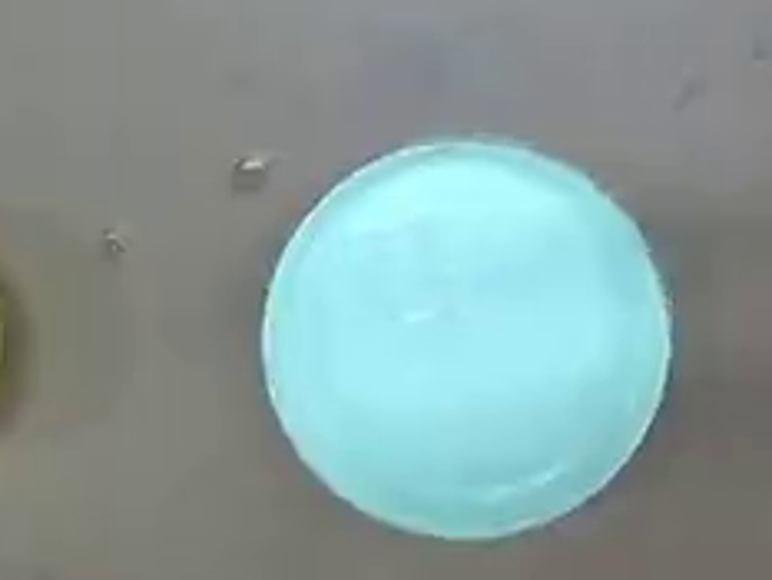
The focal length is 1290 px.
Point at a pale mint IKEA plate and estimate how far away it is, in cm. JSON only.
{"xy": [462, 326], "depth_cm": 59.9}
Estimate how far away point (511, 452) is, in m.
0.607
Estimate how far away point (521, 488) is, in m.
0.604
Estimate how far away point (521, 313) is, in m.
0.598
